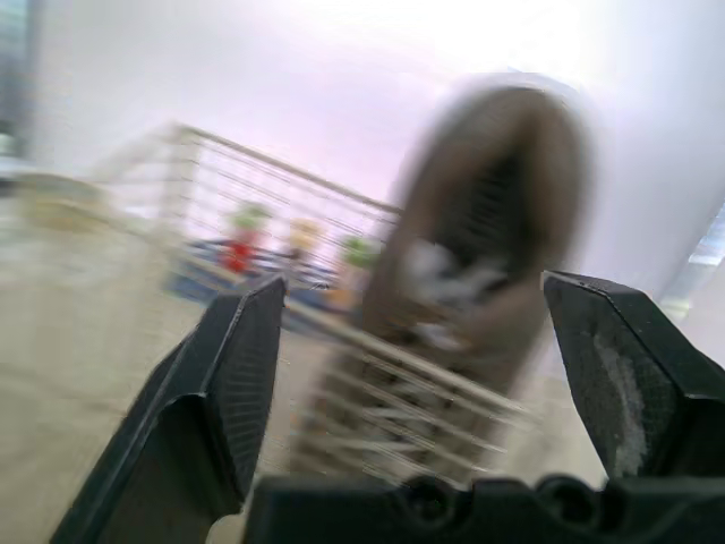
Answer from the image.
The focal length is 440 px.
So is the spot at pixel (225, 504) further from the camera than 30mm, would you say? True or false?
True.

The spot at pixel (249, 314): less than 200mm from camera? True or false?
True.

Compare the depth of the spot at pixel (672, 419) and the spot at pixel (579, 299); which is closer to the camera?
The spot at pixel (672, 419).

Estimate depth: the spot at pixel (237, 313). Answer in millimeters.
75mm.

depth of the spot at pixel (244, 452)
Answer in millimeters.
71mm.

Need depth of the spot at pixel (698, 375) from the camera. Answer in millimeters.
61mm.

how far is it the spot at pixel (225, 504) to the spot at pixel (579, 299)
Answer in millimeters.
75mm.

